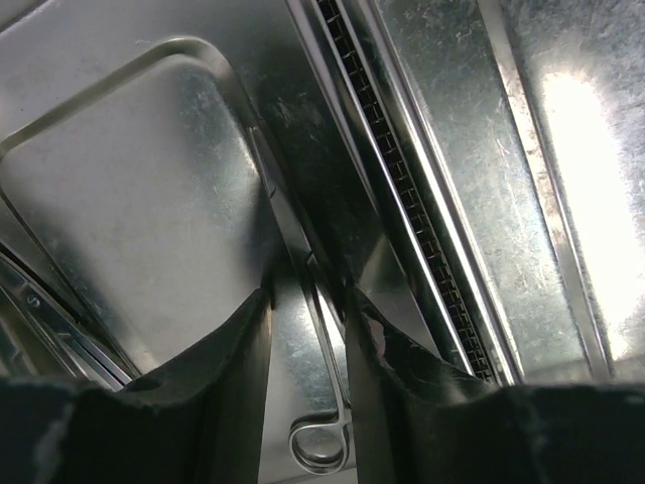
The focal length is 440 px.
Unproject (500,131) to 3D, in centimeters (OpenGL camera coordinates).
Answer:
(5.0, 3.1, -12.4)

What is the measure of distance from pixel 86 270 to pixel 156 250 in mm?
29

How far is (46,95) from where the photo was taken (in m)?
0.13

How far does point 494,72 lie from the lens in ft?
0.39

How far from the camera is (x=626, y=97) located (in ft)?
0.39

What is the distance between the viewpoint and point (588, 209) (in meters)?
0.13

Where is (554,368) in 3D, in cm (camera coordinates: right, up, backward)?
(8.1, -4.4, -15.4)

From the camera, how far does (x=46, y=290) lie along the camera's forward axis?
0.16 m

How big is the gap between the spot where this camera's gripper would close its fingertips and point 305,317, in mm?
11

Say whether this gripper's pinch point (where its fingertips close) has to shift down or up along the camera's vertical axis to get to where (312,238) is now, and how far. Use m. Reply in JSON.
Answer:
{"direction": "up", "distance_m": 0.020}

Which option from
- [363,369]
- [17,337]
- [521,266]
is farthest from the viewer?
[17,337]

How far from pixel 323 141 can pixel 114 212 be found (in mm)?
74

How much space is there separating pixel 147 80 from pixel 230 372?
0.305ft

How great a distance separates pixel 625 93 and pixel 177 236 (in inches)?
5.47

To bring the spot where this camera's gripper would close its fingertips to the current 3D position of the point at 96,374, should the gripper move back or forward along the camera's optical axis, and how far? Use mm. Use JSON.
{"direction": "forward", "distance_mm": 23}

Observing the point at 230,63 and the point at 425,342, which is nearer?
the point at 230,63

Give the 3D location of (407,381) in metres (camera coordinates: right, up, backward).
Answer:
(0.014, -0.024, -0.074)

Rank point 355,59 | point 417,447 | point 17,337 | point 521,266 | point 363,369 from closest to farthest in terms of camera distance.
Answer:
point 417,447 → point 363,369 → point 355,59 → point 521,266 → point 17,337

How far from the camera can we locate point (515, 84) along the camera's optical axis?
0.12m

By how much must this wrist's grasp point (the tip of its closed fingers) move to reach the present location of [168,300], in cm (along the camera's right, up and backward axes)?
(-5.1, -0.3, -0.9)

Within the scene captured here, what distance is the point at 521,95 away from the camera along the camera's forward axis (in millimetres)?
120

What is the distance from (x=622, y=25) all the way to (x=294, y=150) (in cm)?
9.1

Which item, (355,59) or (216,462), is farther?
(355,59)

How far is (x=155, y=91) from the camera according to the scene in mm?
128

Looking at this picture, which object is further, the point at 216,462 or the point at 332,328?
the point at 332,328

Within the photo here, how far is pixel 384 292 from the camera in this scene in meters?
0.15

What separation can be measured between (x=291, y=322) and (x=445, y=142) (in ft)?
0.27
